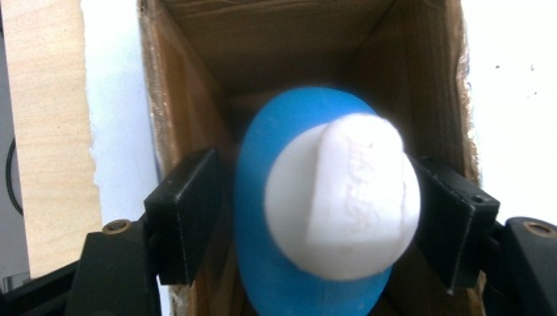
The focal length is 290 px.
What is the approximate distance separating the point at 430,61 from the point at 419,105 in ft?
0.06

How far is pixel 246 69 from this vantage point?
0.17m

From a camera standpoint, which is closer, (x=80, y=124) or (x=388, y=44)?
(x=388, y=44)

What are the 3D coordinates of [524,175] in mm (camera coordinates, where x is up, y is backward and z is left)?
(-16, -253, -222)

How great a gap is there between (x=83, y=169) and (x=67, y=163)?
0.02m

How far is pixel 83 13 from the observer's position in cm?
26.3

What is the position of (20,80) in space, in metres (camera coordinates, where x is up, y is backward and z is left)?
(0.072, -0.267, 0.243)

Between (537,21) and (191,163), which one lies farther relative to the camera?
(537,21)

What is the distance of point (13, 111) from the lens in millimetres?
267

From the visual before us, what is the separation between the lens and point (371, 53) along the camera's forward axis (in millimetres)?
145

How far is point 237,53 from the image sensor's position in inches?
5.62

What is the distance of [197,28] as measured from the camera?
4.43 inches

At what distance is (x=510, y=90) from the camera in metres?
0.26

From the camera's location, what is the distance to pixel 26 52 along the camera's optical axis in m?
0.27

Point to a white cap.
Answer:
(329, 203)

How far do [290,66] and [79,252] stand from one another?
253mm

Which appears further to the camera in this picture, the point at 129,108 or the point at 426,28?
the point at 129,108

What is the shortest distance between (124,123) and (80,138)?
4.7 centimetres
